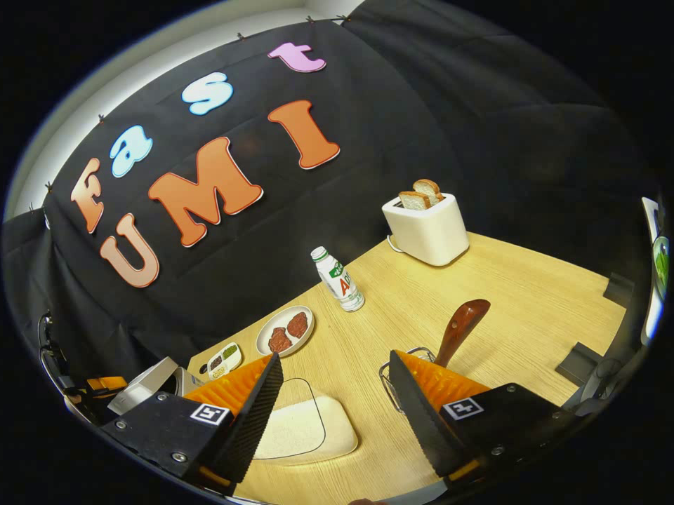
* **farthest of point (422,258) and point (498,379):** Point (422,258)
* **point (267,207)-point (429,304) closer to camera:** Point (429,304)
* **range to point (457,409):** 60 millimeters
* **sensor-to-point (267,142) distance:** 663 millimeters
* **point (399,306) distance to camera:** 462 millimeters
